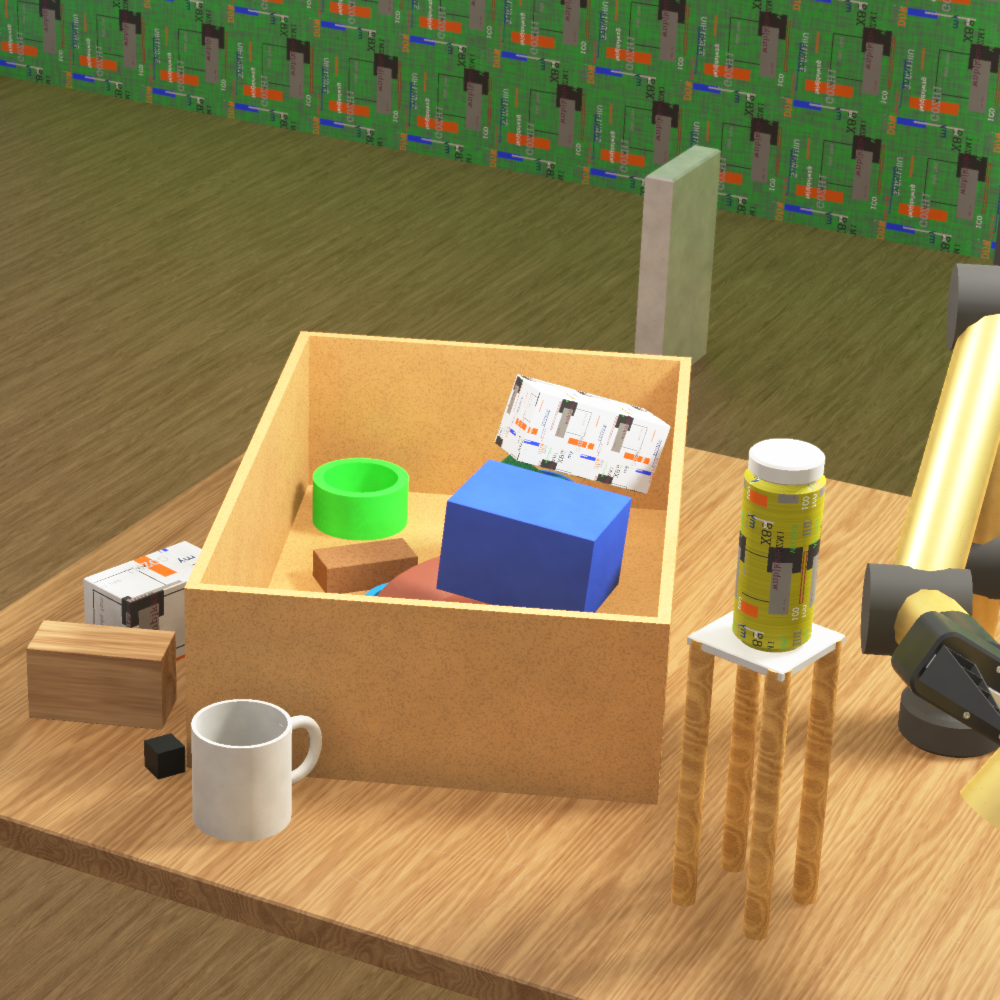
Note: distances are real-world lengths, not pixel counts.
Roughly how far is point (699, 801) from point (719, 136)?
3.899 meters

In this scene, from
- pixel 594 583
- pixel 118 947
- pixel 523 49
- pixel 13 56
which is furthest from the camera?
pixel 13 56

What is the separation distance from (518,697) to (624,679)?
90mm

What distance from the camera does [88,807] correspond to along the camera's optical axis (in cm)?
223.0

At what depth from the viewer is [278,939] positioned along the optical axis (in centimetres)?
327.0

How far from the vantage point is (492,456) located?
9.169 ft

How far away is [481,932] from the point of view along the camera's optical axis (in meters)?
2.083

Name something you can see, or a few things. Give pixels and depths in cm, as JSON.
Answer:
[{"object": "box", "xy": [532, 540], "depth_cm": 231.5}, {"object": "block", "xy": [101, 674], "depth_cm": 233.6}]

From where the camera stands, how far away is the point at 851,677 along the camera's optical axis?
2.487m

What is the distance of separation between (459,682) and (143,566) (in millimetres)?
384

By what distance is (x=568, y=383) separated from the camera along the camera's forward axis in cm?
275.4

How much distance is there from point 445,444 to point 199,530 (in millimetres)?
271

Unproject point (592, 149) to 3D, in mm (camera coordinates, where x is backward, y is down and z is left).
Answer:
(-5990, -777, -205)

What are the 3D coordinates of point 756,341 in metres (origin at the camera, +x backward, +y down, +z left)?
(-5.175, -0.303, -0.491)

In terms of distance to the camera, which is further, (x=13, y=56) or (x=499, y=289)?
(x=13, y=56)

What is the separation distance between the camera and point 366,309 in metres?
5.256

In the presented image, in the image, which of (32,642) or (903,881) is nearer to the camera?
(903,881)

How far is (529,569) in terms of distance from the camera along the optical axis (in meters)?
2.326
